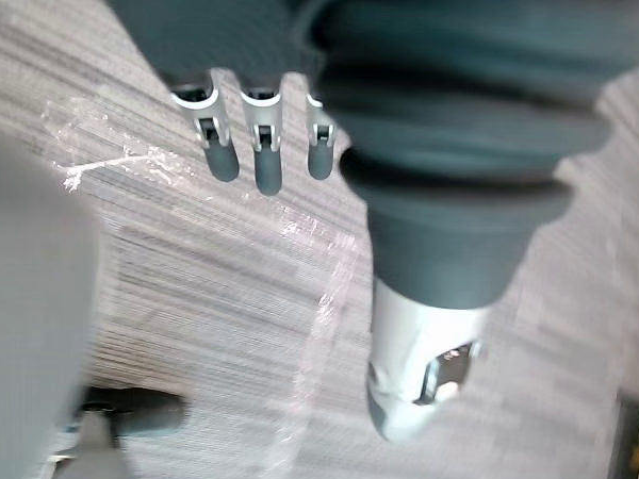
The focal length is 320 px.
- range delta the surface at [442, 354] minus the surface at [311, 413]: -21.1 in
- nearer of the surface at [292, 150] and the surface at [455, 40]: The surface at [455, 40]
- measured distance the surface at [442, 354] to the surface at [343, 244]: 22.9 in
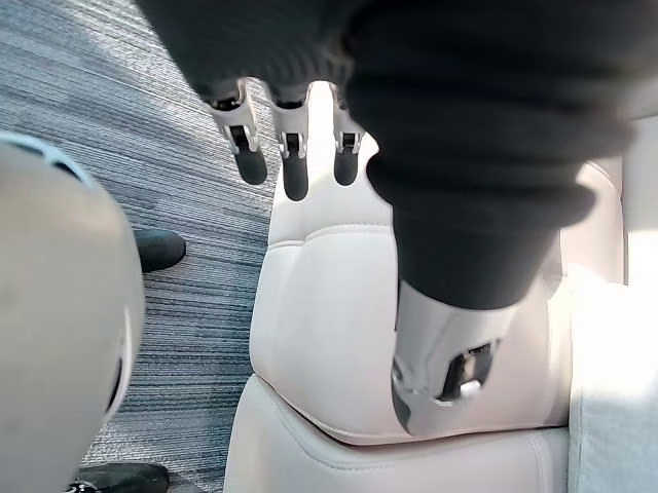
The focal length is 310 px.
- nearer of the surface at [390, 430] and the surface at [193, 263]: The surface at [390, 430]
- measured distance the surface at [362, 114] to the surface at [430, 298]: 1.7 in
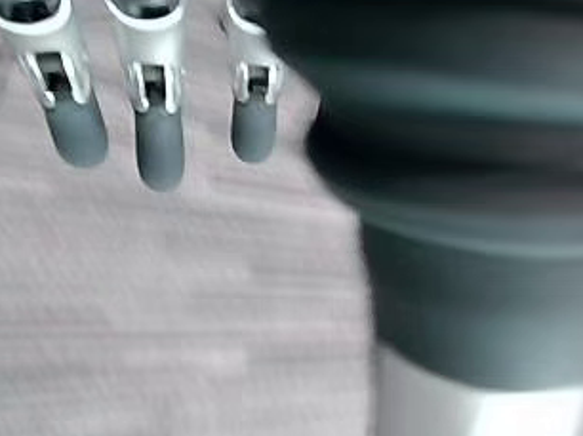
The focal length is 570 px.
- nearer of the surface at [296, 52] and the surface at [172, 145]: The surface at [296, 52]
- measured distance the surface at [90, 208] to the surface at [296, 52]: 24.1 in
